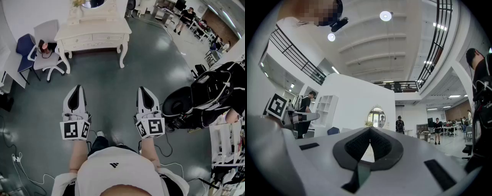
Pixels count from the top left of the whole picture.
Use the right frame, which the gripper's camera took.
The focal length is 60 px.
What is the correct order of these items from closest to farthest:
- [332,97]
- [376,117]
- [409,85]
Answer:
[376,117]
[332,97]
[409,85]

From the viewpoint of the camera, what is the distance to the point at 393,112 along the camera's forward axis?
1.350 m

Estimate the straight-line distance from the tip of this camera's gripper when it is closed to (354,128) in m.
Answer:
1.573

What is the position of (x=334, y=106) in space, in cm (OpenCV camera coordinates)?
(-125.5, 29.1, 186.9)

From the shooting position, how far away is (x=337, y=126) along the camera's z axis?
1583 millimetres

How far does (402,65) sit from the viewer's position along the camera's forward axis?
442.2cm

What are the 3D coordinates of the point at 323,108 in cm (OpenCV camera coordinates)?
(-178.7, 36.8, 182.7)

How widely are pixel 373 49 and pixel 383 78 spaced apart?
3.130 metres

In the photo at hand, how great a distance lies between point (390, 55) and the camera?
386.6cm

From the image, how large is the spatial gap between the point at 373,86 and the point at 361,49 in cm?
411.9

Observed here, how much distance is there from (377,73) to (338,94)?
15.342ft

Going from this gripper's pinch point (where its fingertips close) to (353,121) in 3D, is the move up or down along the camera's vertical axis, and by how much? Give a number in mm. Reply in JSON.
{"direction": "down", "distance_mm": 581}

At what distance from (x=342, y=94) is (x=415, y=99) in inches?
138.01

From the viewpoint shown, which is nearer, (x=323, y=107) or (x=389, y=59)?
(x=323, y=107)

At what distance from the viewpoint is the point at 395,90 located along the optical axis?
3.304 m

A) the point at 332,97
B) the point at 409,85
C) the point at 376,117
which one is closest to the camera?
the point at 376,117

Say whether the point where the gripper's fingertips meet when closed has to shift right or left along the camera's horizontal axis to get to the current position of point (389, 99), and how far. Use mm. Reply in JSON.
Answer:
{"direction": "right", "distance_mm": 534}

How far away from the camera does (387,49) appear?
11.940ft

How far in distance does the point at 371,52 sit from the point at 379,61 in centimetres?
101.0

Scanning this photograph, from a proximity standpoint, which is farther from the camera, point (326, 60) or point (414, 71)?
point (414, 71)

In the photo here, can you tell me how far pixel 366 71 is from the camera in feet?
18.004

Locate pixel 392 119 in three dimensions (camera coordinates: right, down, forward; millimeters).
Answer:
(554, 500, 1292)

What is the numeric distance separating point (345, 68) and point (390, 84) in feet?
15.099

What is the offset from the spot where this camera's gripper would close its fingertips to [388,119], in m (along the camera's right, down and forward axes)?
(0.452, 0.449, 1.210)

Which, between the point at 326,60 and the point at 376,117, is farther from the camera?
the point at 326,60

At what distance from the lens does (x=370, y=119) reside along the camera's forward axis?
144.9 cm

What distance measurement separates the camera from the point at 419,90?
8.510 ft
